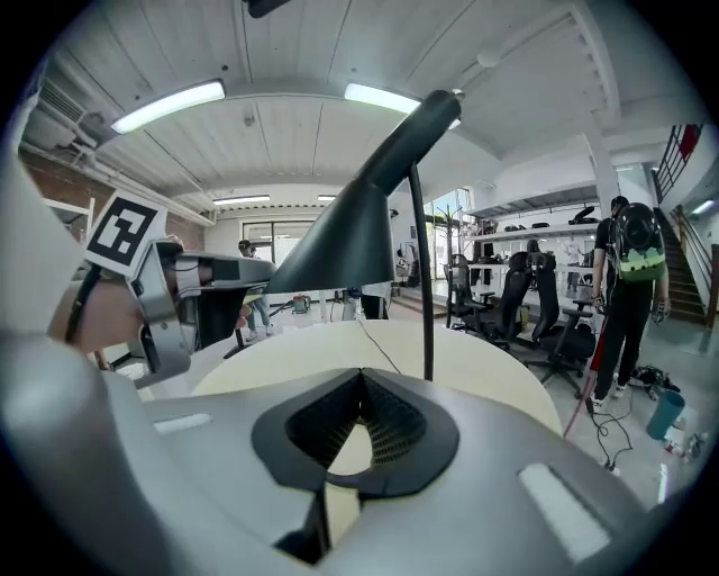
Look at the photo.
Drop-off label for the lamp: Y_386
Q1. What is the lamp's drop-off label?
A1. Y_386

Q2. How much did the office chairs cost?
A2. I can't tell the chairs' price from a photo.

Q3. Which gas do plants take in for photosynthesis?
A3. Carbon dioxide

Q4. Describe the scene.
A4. A wide-angle view from a gripper looks across a bright indoor workspace with a pale round table and a dark desk lamp in front. Behind are black office chairs, shelves and a few people, one wearing a backpack on the right. A staircase is at the far right, and long lights hang on the white ceiling.

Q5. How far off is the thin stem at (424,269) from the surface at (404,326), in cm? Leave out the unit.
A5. 57

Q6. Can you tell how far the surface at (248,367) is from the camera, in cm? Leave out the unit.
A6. 41

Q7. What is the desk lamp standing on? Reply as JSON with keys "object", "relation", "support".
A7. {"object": "desk lamp", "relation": "on", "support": "round table"}

